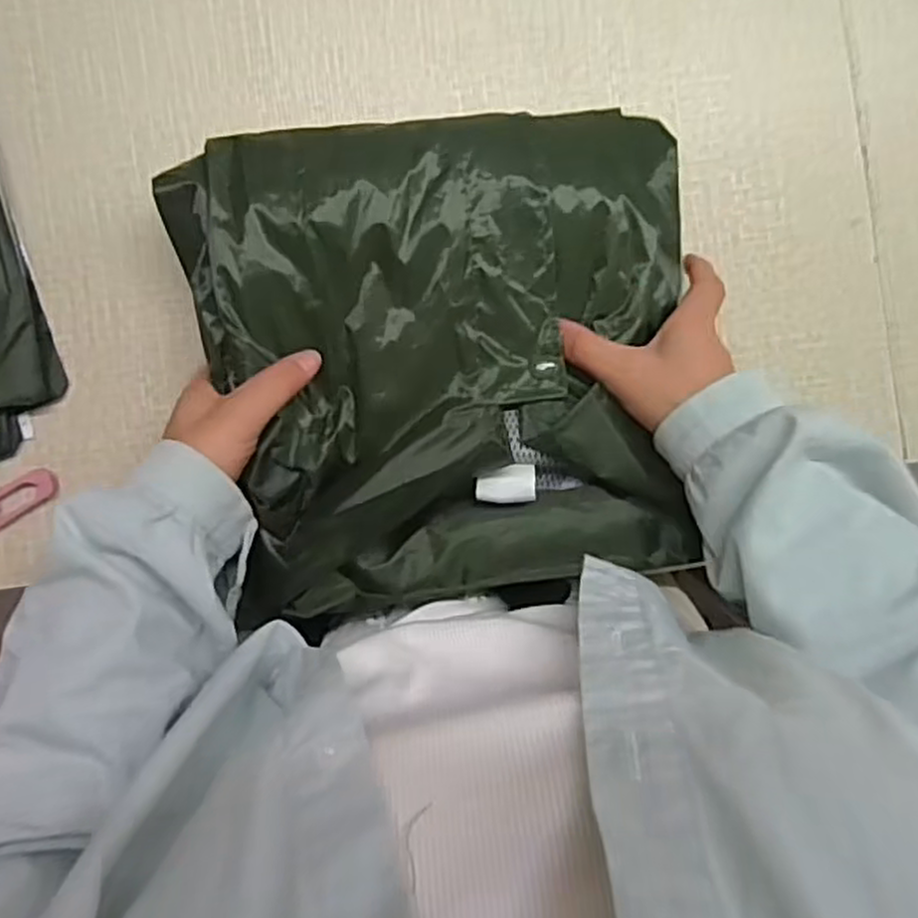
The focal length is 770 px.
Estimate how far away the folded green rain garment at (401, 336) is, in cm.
41.7
